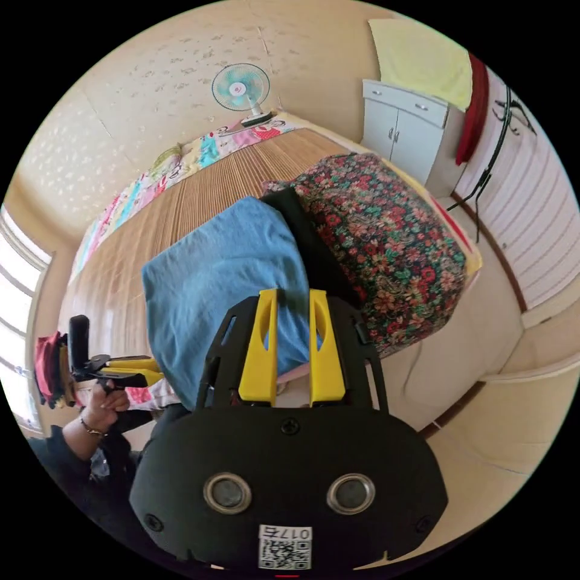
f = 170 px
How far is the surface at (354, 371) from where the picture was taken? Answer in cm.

6.6 cm

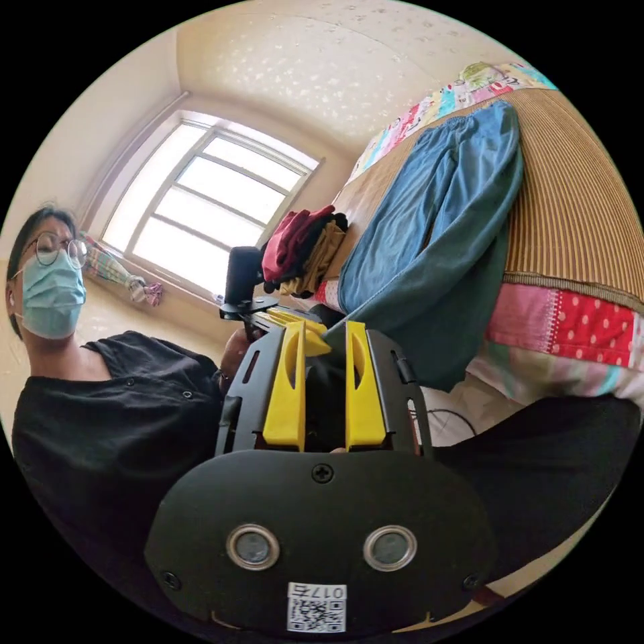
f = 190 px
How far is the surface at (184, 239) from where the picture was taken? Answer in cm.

140.1 cm

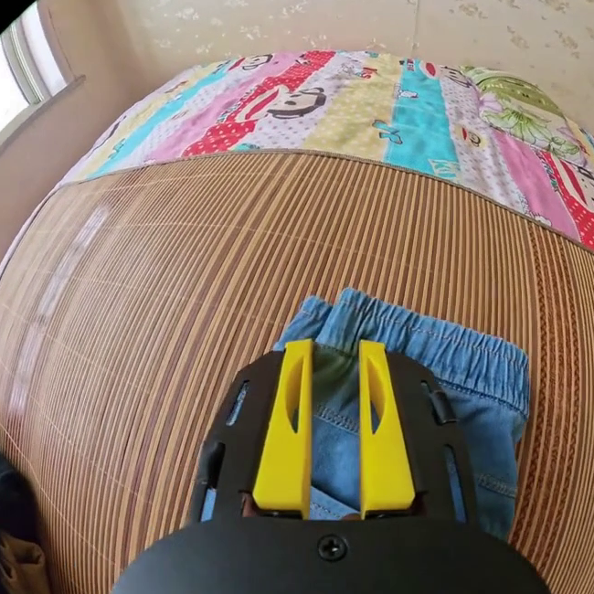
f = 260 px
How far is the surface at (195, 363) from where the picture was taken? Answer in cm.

20.3 cm

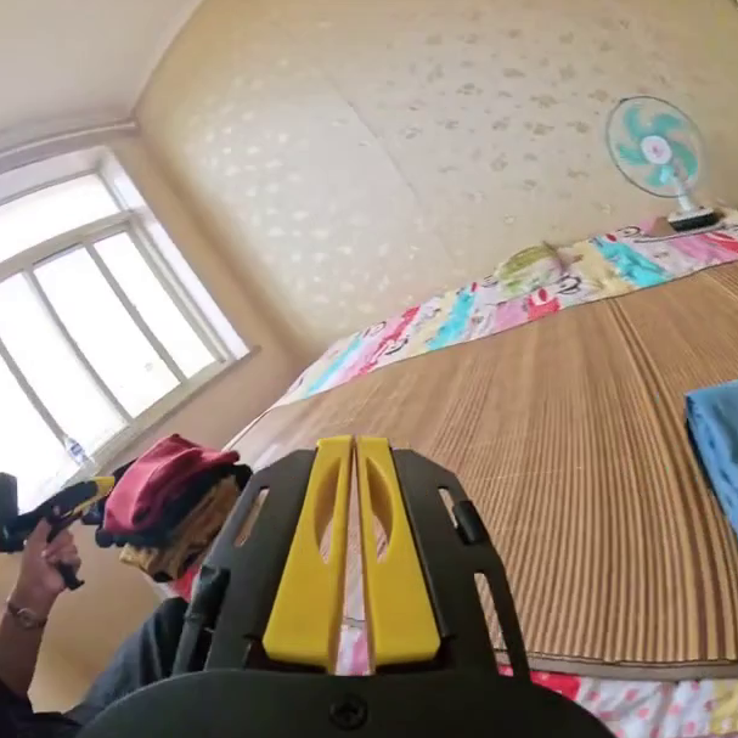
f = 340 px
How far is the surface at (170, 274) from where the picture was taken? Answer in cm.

207.3 cm

